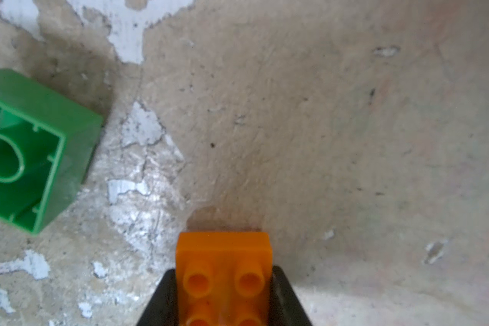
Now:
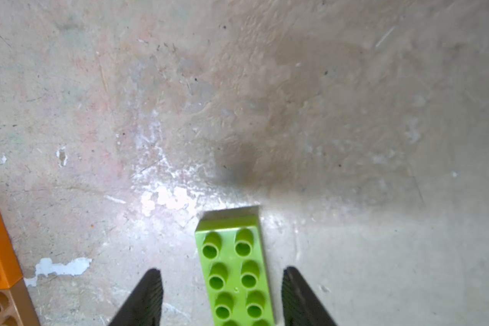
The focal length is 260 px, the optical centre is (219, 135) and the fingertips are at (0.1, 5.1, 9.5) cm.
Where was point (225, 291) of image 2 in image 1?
out of view
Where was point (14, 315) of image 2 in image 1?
out of view
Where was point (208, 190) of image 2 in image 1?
out of view
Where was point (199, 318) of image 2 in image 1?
out of view
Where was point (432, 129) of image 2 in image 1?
out of view
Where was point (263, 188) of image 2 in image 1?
out of view
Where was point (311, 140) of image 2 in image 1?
out of view
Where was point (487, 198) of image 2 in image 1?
out of view
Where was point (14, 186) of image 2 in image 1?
[324, 273]
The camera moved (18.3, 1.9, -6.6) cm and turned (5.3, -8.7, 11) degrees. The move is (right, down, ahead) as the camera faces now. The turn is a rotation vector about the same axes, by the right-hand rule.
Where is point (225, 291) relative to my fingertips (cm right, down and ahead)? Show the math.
Same point in image 1: out of view, so can't triangulate
Depth: about 13.0 cm
Right of the camera: about 0.3 cm
Down from the camera: about 7.3 cm
Offset = (right, down, depth) - fingertips = (0.3, 7.3, 13.0) - (0.1, 5.1, 9.5) = (0.2, 2.2, 3.5) cm
If I closed now, would that point be between the fingertips? no
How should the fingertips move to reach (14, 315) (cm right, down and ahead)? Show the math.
Same point in image 1: out of view, so can't triangulate
Depth: about 15.9 cm
Right of the camera: about -12.6 cm
Down from the camera: about 10.3 cm
Offset = (right, down, depth) - fingertips = (-12.6, 10.3, 15.9) - (0.1, 5.1, 9.5) = (-12.7, 5.2, 6.4) cm
If I closed now, would that point be between the fingertips? no
